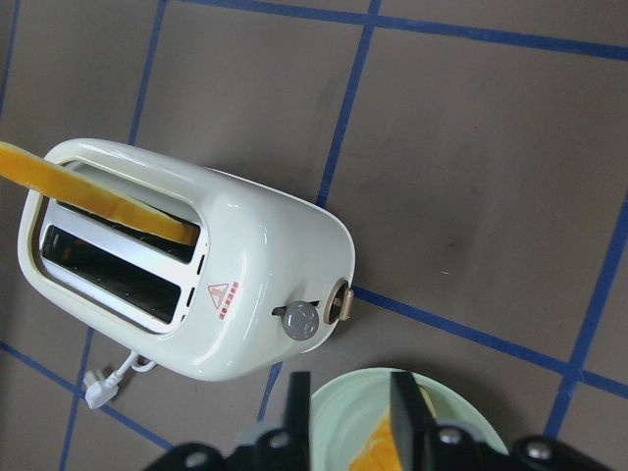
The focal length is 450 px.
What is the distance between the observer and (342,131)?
421 millimetres

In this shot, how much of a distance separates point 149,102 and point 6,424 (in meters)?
0.48

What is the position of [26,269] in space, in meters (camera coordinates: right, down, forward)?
(-0.219, 0.028, 0.338)

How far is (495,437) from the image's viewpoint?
1.143ft

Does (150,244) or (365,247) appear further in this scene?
(365,247)

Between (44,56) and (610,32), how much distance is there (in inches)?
24.37

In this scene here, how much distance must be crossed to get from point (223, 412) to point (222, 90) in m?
0.34

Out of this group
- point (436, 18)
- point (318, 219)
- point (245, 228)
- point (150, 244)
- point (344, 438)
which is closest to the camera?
point (245, 228)

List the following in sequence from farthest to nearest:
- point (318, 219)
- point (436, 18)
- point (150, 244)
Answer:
point (436, 18)
point (318, 219)
point (150, 244)

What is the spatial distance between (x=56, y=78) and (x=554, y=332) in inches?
24.31

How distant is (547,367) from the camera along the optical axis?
1.170 ft

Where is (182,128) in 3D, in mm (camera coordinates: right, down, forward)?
(-149, -113, 491)

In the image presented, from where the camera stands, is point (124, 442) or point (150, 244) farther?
point (124, 442)

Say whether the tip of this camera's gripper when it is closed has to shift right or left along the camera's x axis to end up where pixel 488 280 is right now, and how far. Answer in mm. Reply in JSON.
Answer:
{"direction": "right", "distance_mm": 128}

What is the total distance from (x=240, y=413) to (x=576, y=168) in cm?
38.4

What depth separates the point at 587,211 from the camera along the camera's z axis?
345mm

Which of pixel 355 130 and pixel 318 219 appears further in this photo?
pixel 355 130

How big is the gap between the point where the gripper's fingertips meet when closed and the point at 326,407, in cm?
27.8

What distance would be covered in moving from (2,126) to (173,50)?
29.6cm

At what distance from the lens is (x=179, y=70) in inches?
19.34

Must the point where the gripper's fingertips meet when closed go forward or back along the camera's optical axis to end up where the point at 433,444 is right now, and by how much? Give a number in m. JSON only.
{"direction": "back", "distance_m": 0.049}

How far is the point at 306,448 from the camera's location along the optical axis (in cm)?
11.1

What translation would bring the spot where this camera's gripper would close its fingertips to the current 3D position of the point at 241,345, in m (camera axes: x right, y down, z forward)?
(-0.057, 0.008, 0.111)

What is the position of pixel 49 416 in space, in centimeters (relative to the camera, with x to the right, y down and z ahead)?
(-34.7, 23.7, 57.9)

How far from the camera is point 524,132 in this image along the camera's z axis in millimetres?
362

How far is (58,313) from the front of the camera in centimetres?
57.1

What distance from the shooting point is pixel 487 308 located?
1.226ft
